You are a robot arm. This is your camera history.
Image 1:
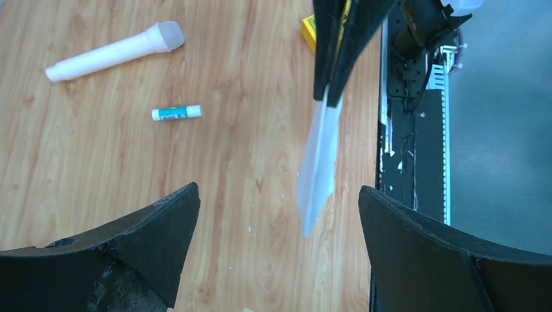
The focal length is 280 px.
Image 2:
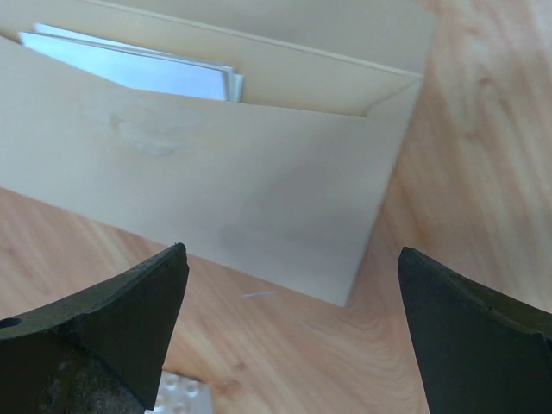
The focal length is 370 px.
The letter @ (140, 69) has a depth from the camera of 155 mm.
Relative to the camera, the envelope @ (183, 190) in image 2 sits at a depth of 179 mm.
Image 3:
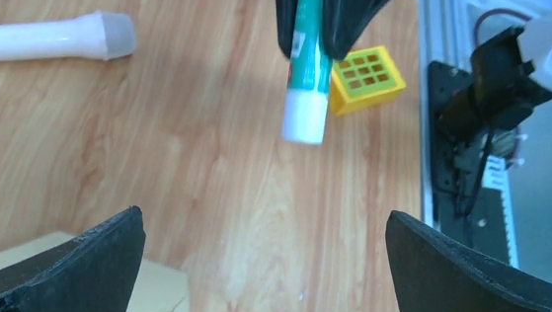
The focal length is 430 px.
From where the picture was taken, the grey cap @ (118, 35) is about 428 mm away.
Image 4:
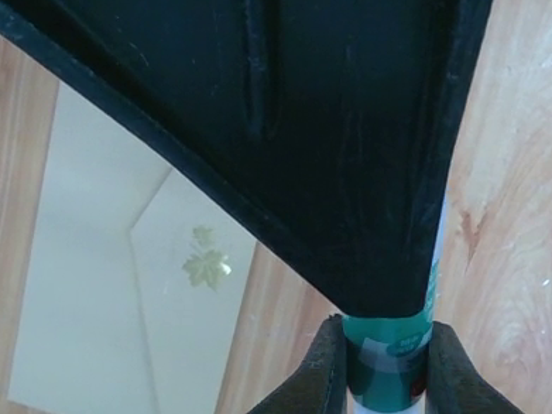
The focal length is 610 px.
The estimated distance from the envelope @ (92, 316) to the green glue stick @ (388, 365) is 243 mm.
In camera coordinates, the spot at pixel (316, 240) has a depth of 85 mm.
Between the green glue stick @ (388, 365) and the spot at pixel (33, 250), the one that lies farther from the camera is the spot at pixel (33, 250).
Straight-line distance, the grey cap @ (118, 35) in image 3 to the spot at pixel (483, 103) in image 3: 395 mm.
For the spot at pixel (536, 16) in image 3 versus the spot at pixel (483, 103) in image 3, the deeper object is the spot at pixel (536, 16) in image 3.
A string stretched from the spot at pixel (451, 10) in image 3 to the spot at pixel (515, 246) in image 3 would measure 376 mm.
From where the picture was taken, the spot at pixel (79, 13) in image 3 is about 471 mm away.
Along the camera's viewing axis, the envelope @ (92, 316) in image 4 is 331 mm out.
